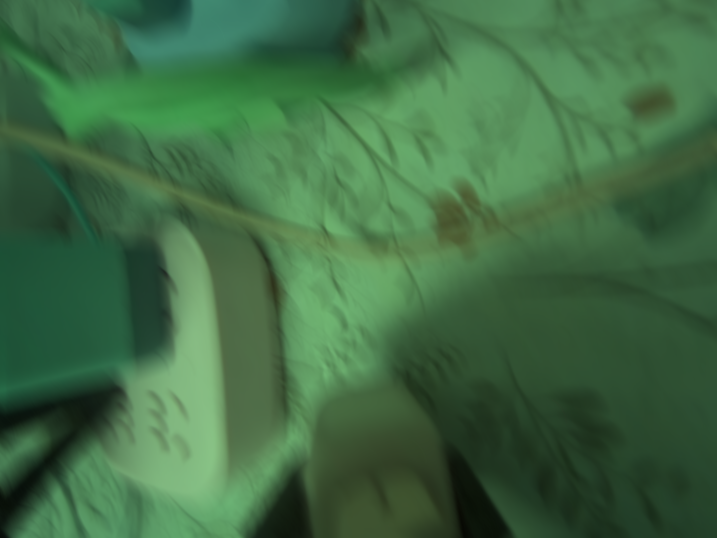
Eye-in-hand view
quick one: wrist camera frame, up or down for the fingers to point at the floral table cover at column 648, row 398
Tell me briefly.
Up, in its own frame.
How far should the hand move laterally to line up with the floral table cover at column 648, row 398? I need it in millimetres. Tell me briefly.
For the floral table cover at column 648, row 398: 65 mm to the right.
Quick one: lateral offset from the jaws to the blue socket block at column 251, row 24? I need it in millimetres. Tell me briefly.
Roughly 36 mm to the left for the blue socket block at column 251, row 24.
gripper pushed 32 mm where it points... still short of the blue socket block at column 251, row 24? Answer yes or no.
yes
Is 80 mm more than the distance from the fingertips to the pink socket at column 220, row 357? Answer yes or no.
yes
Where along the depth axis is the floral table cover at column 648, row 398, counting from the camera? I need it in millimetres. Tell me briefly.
Its depth is about 81 mm.
